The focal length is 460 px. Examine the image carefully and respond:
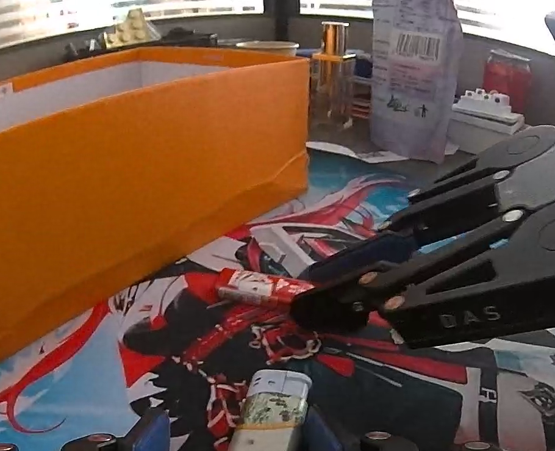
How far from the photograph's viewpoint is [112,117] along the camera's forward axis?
0.190m

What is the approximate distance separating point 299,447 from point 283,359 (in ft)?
0.161

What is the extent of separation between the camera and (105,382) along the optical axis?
17.5 cm

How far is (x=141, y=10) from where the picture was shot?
574mm

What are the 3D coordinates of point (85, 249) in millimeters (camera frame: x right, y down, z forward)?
(-89, 9, 198)

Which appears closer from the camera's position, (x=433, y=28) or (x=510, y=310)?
(x=510, y=310)

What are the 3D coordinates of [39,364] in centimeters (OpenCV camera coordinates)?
(-10.9, 6.0, 18.1)

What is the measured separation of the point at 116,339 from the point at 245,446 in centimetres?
9.3

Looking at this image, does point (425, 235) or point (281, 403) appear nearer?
point (281, 403)

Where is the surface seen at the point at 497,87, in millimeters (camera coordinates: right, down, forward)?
(277, -184, 512)

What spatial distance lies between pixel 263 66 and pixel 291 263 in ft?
0.389

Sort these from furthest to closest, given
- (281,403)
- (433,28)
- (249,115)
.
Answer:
(433,28)
(249,115)
(281,403)

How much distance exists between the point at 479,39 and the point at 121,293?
1.879ft

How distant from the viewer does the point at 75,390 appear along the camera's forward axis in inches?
6.69

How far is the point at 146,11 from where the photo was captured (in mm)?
593

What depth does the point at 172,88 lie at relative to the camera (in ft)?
0.697

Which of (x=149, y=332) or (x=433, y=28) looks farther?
(x=433, y=28)

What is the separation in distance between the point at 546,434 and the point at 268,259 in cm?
17.6

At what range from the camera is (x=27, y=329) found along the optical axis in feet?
0.595

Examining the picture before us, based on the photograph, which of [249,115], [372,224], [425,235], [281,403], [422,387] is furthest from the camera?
[372,224]

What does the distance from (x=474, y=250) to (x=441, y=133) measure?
11.72 inches

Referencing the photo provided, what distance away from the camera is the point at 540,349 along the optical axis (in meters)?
0.198

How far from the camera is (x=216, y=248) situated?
0.272 meters
